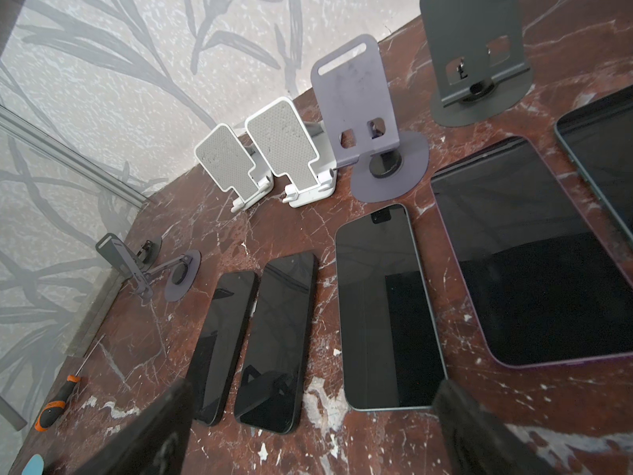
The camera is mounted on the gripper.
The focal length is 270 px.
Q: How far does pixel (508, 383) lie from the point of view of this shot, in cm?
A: 15.1 centimetres
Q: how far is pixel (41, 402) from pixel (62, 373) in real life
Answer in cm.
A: 12.7 centimetres
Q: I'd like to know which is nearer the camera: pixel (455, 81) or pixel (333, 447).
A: Pixel (333, 447)
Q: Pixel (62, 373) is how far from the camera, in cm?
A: 52.1 centimetres
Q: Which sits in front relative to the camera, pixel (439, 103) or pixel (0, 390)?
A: Pixel (439, 103)
